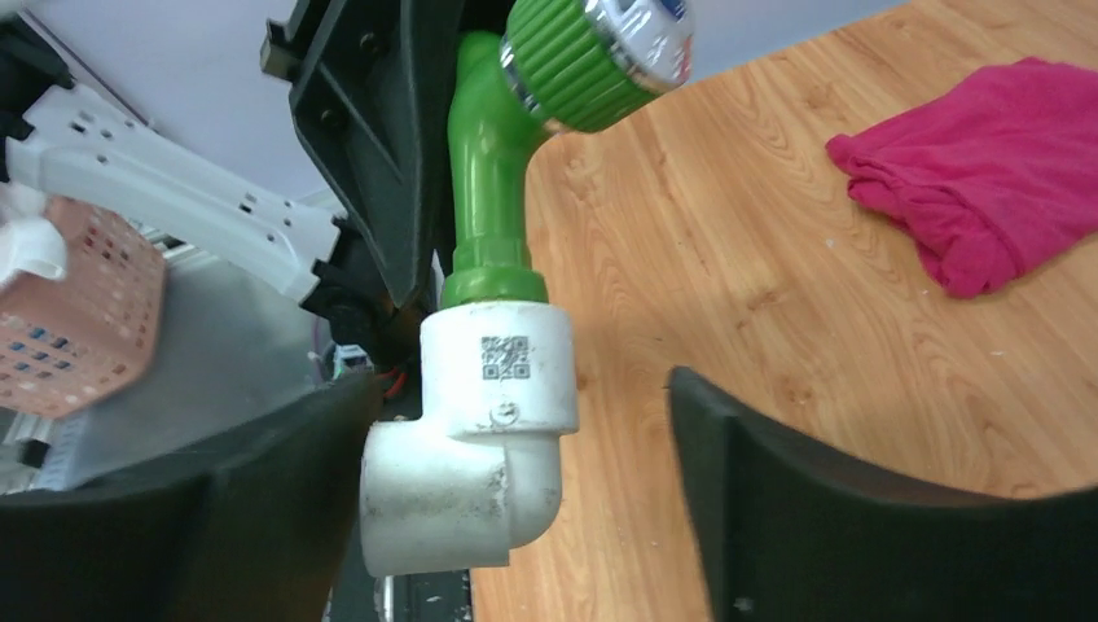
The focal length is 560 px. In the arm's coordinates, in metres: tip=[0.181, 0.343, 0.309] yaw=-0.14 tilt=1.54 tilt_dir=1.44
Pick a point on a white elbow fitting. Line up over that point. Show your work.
White elbow fitting: at (486, 428)
Going straight down, the gripper lands at: (653, 598)
Offset right in the image ≈ 0.001 m
Offset up in the image ≈ -0.025 m (as if seen from straight overhead; perspective puts the point's pixel above the landing spot)
Image right, in the arm's axes = (cos(yaw), sin(yaw)) = (cos(-0.14), sin(-0.14)) = (0.990, -0.140)
Image up, in the arm's axes = (-sin(yaw), cos(yaw)) = (0.140, 0.990)
Move = offset right · image right + offset up · image up = 0.001 · (0.990, -0.140) + (-0.025) · (0.140, 0.990) = (-0.003, -0.025) m
Goal = tip + move = (0.181, 0.343) + (-0.003, -0.025) = (0.178, 0.318) m
Distance to move = √((-0.003)² + (-0.025)²) = 0.025 m
Lined up already (within 0.02 m)? 0.025 ≥ 0.02, so no
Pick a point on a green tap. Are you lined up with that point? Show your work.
Green tap: at (490, 195)
Going straight down, the gripper lands at: (653, 598)
Offset right in the image ≈ 0.002 m
Offset up in the image ≈ 0.033 m
Image right, in the arm's axes = (cos(yaw), sin(yaw)) = (cos(-0.14), sin(-0.14)) = (0.990, -0.140)
Image up, in the arm's axes = (-sin(yaw), cos(yaw)) = (0.140, 0.990)
Move = offset right · image right + offset up · image up = 0.002 · (0.990, -0.140) + 0.033 · (0.140, 0.990) = (0.007, 0.032) m
Goal = tip + move = (0.181, 0.343) + (0.007, 0.032) = (0.188, 0.375) m
Distance to move = √(0.007² + 0.032²) = 0.033 m
Lined up (within 0.02 m)? 0.033 ≥ 0.02, so no
